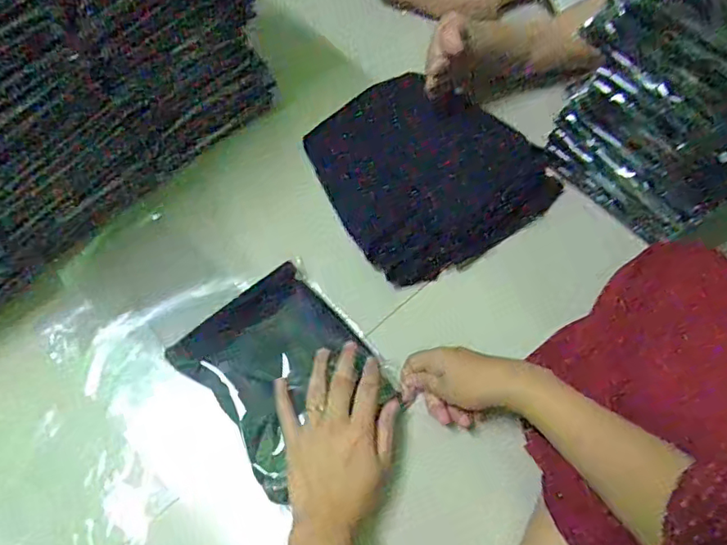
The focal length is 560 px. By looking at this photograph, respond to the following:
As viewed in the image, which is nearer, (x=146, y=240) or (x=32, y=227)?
(x=32, y=227)

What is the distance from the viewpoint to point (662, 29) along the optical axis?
41.4 cm

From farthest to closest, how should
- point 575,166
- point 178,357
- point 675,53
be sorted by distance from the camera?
point 575,166 > point 178,357 > point 675,53

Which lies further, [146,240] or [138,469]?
[146,240]

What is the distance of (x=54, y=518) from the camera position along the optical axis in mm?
505

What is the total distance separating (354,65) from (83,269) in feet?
1.417

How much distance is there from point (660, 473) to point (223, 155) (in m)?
0.516

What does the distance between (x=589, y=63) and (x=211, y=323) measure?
0.419 meters

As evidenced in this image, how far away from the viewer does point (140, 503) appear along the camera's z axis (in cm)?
50.4

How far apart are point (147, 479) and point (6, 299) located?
8.80 inches

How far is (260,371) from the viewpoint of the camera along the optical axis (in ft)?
1.696

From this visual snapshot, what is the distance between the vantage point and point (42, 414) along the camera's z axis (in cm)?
55.0

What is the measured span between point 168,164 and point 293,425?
313 millimetres

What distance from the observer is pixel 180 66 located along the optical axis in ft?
1.827

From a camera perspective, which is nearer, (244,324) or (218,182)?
(244,324)

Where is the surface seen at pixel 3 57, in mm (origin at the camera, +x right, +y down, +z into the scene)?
(-273, -163, 422)

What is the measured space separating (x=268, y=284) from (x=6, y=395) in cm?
28.6

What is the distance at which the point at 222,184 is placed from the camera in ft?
2.060

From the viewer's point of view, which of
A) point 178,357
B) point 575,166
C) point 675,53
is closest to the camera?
point 675,53

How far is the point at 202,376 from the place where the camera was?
1.687 feet

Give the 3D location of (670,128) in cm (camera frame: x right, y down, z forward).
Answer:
(25.7, -12.0, 46.5)

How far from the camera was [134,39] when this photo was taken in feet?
1.699

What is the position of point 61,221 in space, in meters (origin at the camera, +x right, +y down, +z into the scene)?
(-0.303, -0.051, 0.557)
